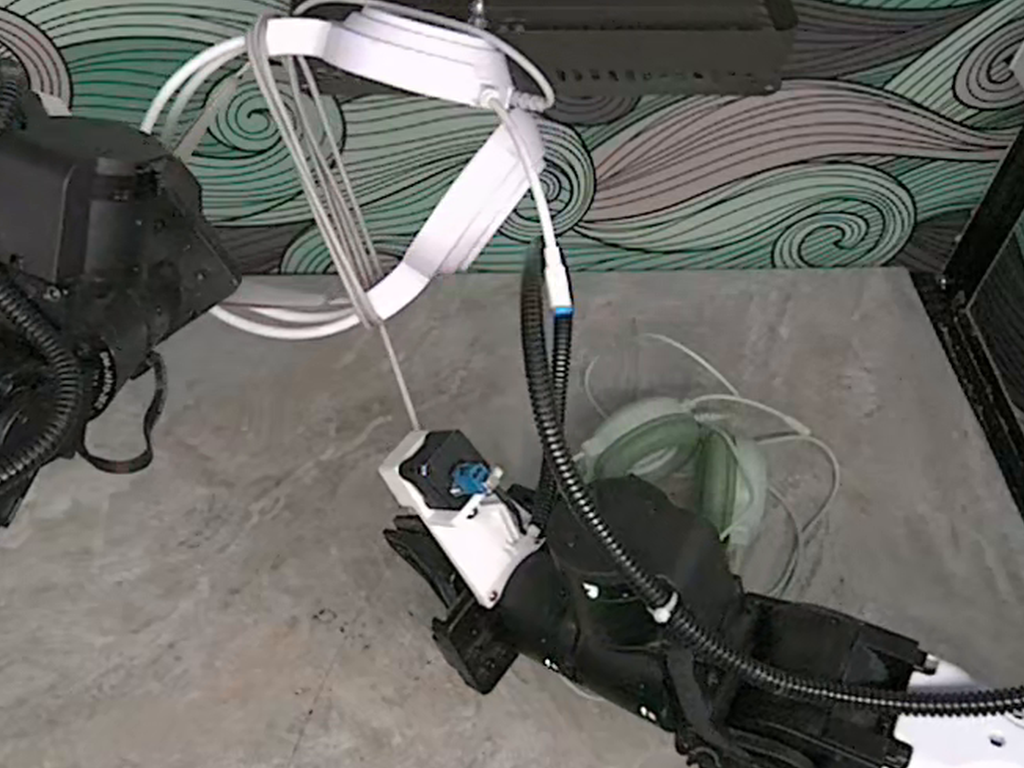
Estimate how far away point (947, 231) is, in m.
1.262
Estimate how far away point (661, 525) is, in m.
0.495
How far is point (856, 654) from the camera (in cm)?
50.1
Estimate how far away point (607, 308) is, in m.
1.237
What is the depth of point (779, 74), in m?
0.941
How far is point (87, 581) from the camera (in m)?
1.008
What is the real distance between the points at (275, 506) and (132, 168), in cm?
63.7
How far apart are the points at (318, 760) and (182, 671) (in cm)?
13.7
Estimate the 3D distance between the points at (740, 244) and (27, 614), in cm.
83.7
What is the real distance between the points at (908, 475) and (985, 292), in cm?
31.2
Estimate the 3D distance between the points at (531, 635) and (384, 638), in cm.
40.9
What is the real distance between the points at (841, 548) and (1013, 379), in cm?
35.4
